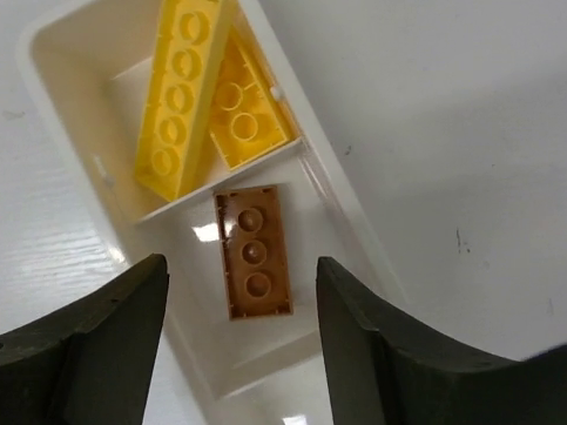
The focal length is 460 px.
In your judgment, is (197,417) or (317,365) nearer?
(197,417)

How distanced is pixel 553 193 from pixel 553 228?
0.018 m

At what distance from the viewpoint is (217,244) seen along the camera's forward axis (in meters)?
0.237

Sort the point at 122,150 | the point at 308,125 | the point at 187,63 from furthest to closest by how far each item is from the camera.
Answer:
1. the point at 122,150
2. the point at 187,63
3. the point at 308,125

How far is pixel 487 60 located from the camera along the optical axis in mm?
236

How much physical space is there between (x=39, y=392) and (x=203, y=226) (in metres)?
0.174

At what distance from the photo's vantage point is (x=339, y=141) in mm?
239

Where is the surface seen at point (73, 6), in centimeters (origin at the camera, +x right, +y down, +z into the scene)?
(-8.6, -8.4, 18.2)

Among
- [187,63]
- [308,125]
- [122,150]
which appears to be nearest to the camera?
[308,125]

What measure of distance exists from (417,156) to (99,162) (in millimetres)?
154

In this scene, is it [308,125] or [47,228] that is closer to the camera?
[308,125]

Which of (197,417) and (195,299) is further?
(195,299)

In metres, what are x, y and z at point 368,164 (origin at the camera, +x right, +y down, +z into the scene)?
(0.043, -0.024, 0.238)

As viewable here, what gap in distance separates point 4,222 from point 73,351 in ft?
0.682

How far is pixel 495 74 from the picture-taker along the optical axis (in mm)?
236

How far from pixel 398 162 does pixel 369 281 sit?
0.230 ft

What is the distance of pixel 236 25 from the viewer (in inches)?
7.56

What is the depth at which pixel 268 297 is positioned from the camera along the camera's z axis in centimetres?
22.6

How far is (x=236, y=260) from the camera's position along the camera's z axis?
0.745 ft

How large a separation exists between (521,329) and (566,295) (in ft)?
0.091

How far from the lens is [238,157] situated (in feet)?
0.709

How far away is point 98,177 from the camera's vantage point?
0.618ft

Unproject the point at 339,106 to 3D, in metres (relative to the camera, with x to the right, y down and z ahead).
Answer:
(0.029, -0.055, 0.238)
